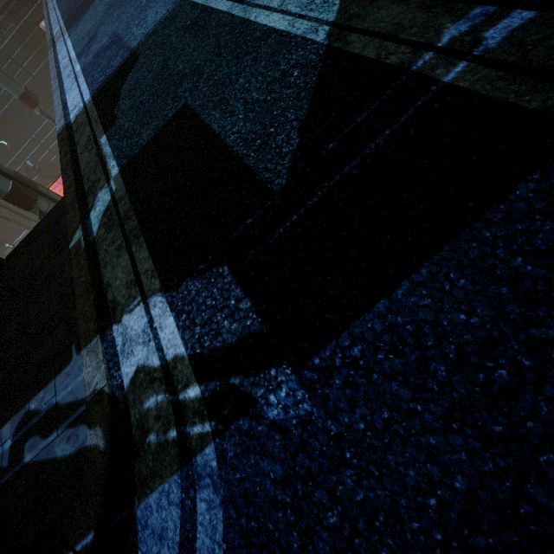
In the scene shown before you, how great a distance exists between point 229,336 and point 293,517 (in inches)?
43.4

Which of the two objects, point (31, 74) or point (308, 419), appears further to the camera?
point (31, 74)

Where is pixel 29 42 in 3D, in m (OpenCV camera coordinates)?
(-25.59, -24.25, 28.69)

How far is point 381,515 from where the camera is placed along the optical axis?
1.29 metres

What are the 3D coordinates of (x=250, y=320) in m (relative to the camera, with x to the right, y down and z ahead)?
(-0.19, 0.32, 2.01)

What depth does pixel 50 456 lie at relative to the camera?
2.46 m

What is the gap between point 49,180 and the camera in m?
37.6

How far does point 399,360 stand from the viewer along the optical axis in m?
1.49

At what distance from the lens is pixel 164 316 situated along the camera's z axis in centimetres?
244

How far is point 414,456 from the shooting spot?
1.31 m

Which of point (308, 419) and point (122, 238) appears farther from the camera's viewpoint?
point (122, 238)

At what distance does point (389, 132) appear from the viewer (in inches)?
81.1

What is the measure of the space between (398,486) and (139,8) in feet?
33.8

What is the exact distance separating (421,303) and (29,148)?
48028 mm

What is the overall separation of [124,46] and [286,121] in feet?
20.6

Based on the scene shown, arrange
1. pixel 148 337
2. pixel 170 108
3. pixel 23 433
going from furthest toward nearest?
pixel 170 108, pixel 23 433, pixel 148 337

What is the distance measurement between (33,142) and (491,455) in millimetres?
48228

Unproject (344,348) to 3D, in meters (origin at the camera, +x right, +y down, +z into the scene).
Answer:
(0.40, 0.42, 1.64)

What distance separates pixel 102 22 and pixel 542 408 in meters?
12.6

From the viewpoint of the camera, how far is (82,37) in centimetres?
891

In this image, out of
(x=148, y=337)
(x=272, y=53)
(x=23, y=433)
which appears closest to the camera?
(x=148, y=337)

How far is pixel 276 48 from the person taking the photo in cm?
322

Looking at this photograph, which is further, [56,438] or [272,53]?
[272,53]
